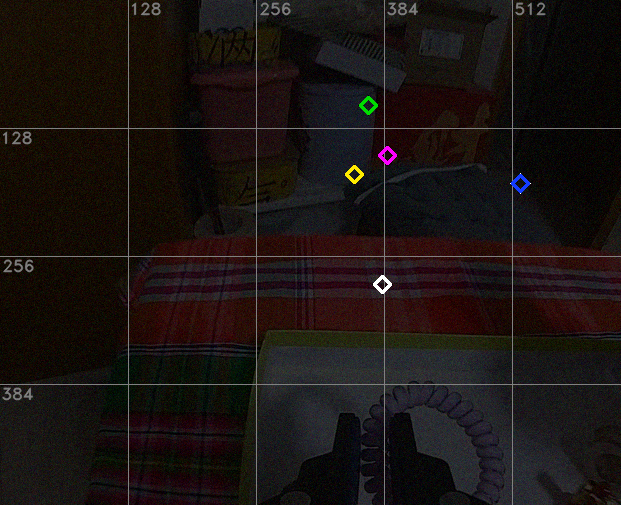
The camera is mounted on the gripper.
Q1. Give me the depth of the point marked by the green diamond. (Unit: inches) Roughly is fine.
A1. The depth is 35 in.

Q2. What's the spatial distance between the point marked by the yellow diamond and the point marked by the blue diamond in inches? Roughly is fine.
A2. Just about 43 in.

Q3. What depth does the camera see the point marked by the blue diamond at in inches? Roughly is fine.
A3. It's about 64 in away.

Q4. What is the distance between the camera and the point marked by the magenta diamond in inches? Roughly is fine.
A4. 42 in, roughly.

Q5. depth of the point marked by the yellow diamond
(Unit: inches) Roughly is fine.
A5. Estimated at 39 in.

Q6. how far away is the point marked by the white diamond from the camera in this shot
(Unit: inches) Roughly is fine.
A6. Close to 12 in.

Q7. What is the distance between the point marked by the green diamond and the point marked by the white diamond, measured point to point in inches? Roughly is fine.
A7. That's roughly 28 in.

